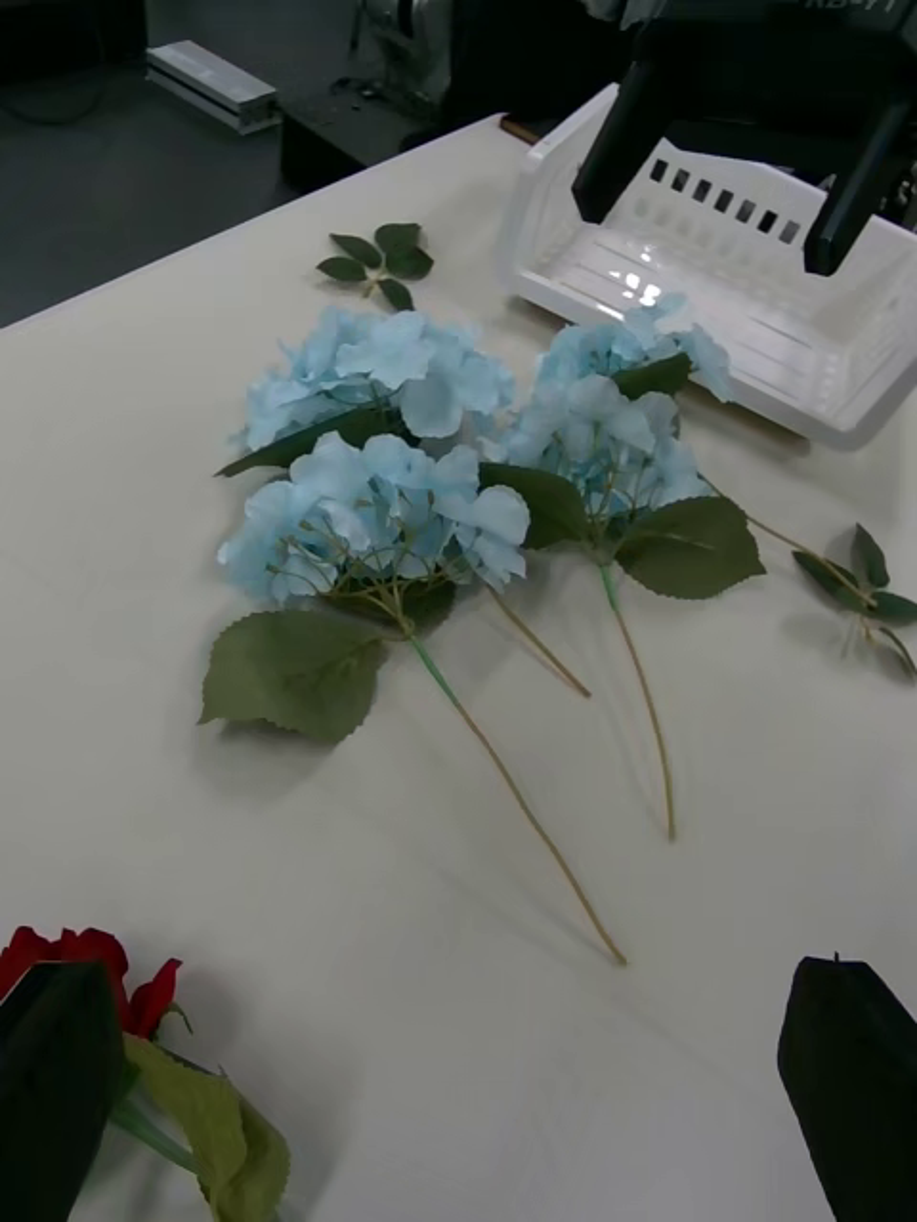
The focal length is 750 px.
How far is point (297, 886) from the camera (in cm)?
35.0
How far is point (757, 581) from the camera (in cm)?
55.0
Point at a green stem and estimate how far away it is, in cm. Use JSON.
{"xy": [568, 676], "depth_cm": 45.9}
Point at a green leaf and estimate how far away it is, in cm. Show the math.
Pixel: (316, 676)
Edge pixels: (210, 659), (374, 685)
Span in the image = √((374 − 210)² + (685 − 659)²) = 166 px
Physical span ≈ 8.9 cm
Distance = focal length × physical span / span in the image = 750 × 8.9 / 166 = 40.2 cm
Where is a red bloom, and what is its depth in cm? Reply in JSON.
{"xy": [148, 1007], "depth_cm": 27.9}
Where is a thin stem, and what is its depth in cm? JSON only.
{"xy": [421, 652], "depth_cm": 43.8}
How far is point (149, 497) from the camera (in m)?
0.461
